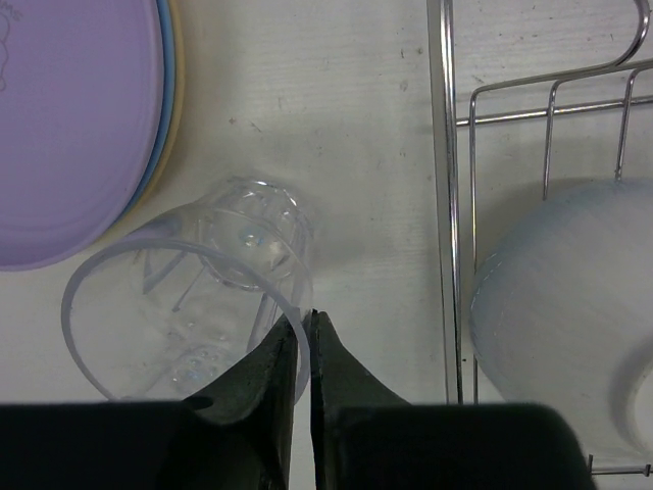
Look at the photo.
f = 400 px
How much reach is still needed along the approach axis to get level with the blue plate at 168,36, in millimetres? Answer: Roughly 87mm ahead of the tips.
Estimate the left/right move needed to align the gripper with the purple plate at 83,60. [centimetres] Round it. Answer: Just about 10cm left.
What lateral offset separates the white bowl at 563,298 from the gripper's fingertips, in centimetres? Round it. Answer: Around 9cm right.
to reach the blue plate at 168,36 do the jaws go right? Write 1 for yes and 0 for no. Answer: 0
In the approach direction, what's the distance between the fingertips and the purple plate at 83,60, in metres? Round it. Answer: Still 0.09m.
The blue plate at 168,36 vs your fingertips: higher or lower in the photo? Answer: In the photo, the blue plate at 168,36 appears higher than the fingertips.
